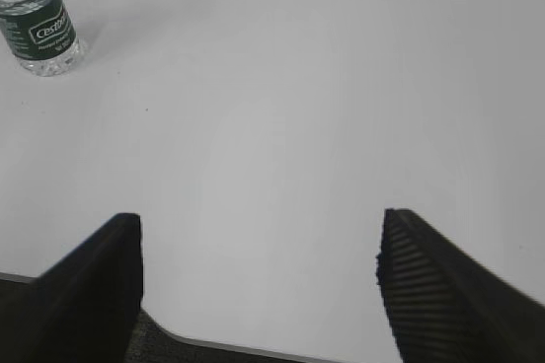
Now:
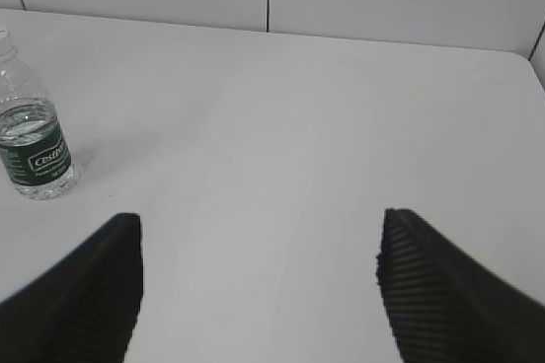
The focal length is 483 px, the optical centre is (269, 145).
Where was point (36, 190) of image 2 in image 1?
[41, 66]
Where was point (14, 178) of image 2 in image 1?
[16, 51]
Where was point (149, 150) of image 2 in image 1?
[157, 27]
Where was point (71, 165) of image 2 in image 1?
[75, 39]
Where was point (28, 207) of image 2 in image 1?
[34, 83]
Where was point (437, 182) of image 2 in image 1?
[466, 65]
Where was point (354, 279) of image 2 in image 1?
[371, 161]
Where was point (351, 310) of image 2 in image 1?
[367, 190]
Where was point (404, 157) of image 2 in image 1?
[431, 37]
